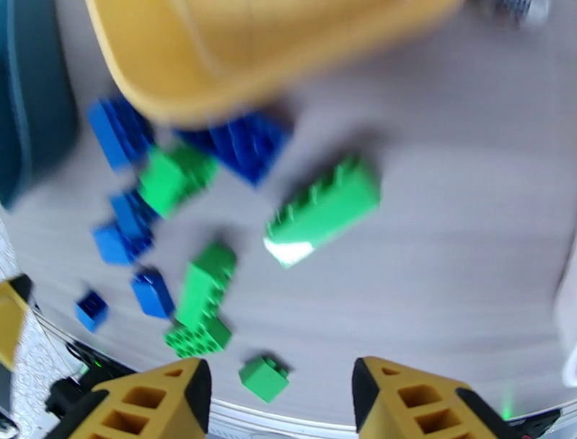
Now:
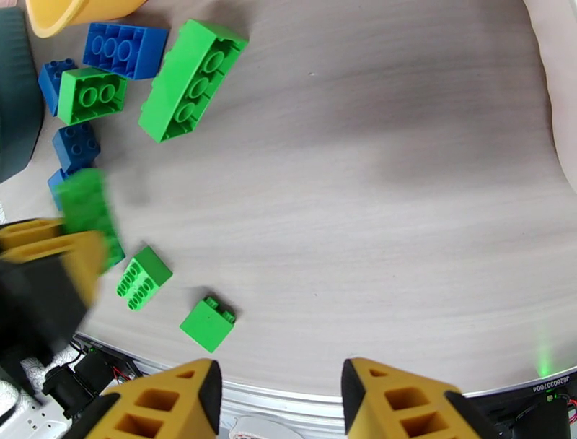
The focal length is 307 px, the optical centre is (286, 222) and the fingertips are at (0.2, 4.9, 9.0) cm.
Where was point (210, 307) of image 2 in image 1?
[269, 366]
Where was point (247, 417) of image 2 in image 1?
[260, 435]
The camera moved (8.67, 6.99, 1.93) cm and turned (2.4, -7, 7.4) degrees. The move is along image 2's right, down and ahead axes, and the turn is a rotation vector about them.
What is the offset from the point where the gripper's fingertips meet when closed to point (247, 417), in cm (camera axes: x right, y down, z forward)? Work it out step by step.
Same point in image 1: (260, 435)
Lens distortion: too large to triangulate
Depth: about 29.0 cm
Right of the camera: about -4.4 cm
Down from the camera: about 22.1 cm
From the fingertips = (right, down, depth) - fingertips = (-4.4, 22.1, 29.0) - (0.2, 4.9, 9.0) = (-4.6, 17.2, 20.0) cm
Between the fingers? no
